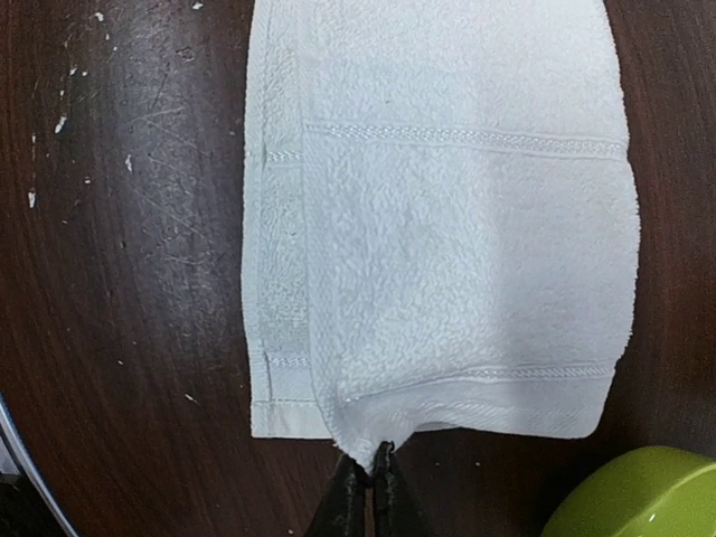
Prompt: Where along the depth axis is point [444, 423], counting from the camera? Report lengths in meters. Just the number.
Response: 0.129

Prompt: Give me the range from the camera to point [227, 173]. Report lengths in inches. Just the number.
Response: 4.6

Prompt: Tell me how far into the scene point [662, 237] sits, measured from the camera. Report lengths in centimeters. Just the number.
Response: 13.0

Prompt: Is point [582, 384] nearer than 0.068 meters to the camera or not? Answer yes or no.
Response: no

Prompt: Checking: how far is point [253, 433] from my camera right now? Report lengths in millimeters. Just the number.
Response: 131

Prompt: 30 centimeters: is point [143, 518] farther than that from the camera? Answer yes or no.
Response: no

